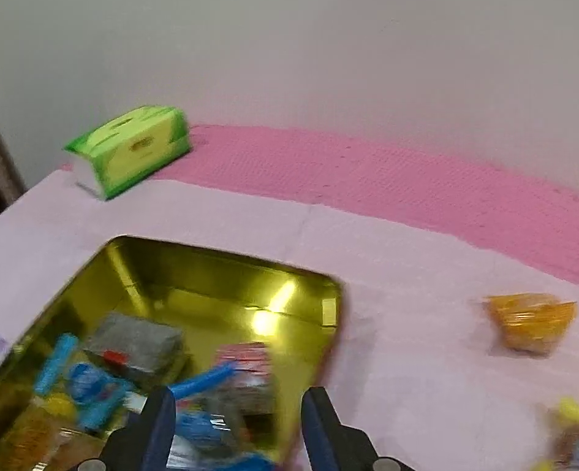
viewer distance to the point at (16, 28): 0.53 m
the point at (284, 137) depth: 0.46 m
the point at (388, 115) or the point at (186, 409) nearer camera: The point at (186, 409)
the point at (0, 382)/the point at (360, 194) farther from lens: The point at (360, 194)
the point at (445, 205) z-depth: 0.33 m
